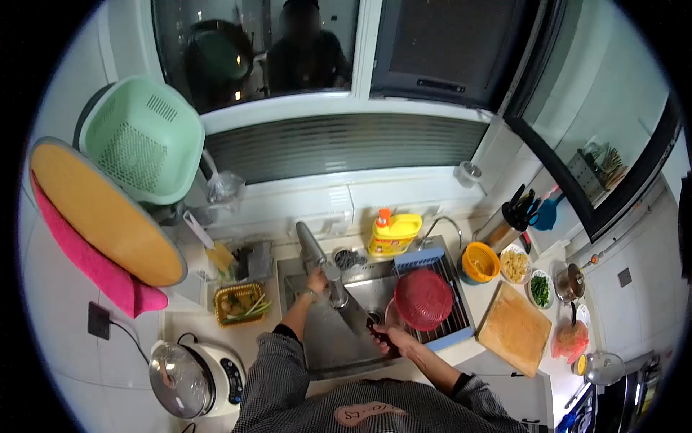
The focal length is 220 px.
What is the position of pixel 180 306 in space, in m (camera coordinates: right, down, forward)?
(-0.642, 0.284, 0.573)

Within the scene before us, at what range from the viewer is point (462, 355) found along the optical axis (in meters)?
0.634

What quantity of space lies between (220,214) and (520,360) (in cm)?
129.8

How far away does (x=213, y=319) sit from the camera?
600 mm

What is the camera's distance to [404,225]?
2.220 feet

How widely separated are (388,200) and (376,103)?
353 mm

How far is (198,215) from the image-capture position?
54.1cm

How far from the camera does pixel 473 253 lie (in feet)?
2.510

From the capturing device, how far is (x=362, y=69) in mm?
458

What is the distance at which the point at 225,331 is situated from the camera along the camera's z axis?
592 mm

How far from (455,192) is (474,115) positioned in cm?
33.4

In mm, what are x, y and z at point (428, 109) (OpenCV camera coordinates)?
(220, -369, 595)

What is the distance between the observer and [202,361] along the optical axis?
0.444 meters

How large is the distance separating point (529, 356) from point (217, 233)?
4.407 feet

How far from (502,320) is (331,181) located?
0.843 m

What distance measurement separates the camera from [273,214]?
0.714 meters

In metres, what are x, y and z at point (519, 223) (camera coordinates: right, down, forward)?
(0.610, -0.018, 0.678)

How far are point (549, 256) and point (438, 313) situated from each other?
2.433ft
